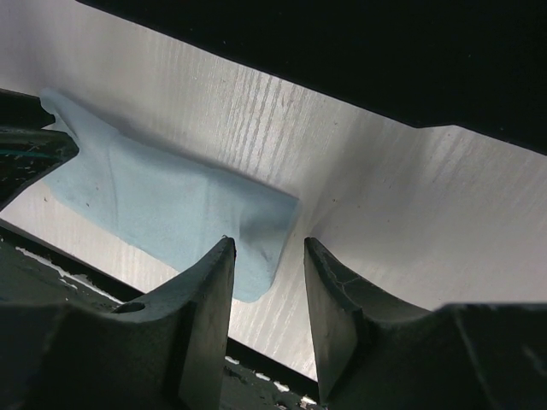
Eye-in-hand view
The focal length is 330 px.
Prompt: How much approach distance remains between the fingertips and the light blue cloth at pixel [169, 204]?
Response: Something like 2.6 centimeters.

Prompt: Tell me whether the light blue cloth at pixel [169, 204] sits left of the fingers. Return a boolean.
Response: true

